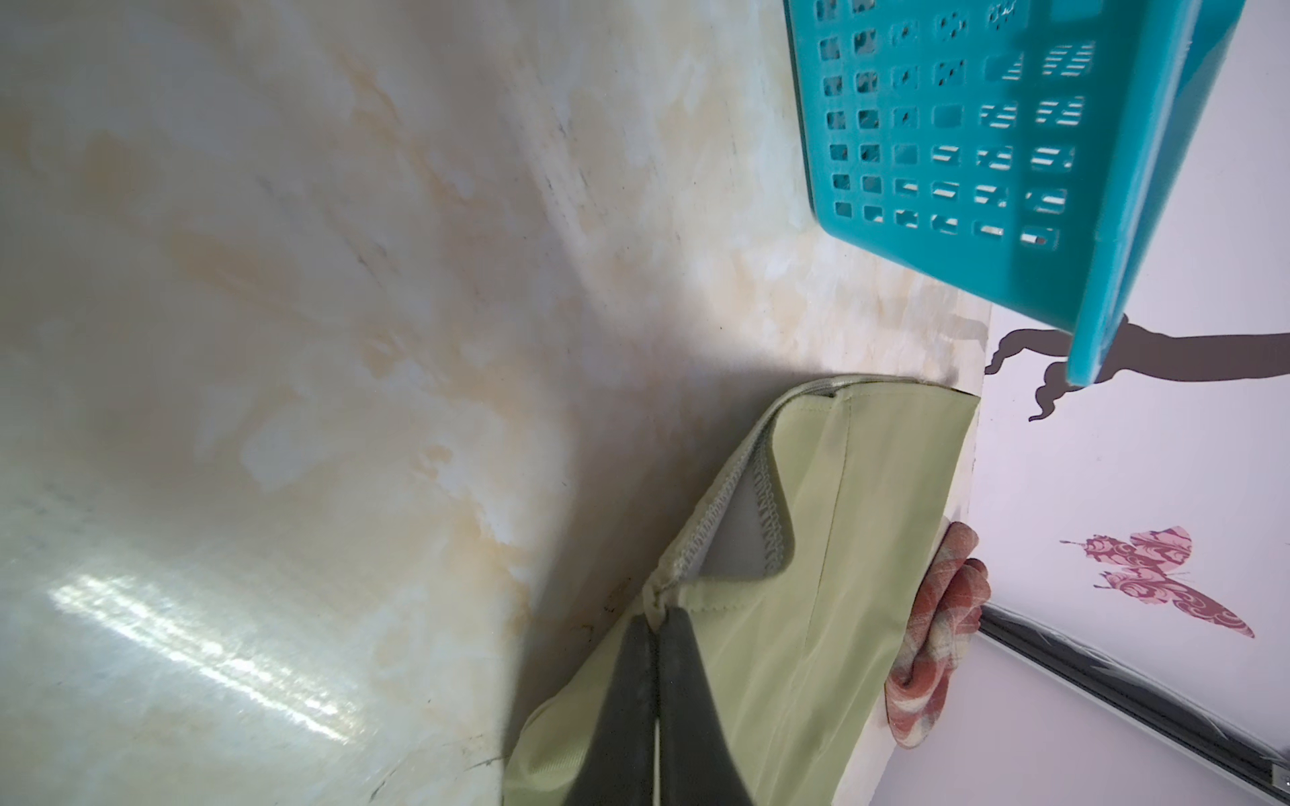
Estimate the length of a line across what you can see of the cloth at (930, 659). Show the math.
Real size ≈ 28.9 cm
Endpoints: (901, 746), (974, 533)
Size in pixels = √((974 - 901)² + (746 - 533)²) = 225 px
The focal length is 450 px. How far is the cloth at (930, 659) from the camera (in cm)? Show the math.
Depth = focal length · real size / size in pixels = 450 · 28.9 / 225 = 57.8 cm
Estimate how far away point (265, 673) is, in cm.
10.0
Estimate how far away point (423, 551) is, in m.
0.118
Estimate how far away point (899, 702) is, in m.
0.531
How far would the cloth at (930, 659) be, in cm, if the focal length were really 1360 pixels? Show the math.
Depth = focal length · real size / size in pixels = 1360 · 28.9 / 225 = 174.7 cm
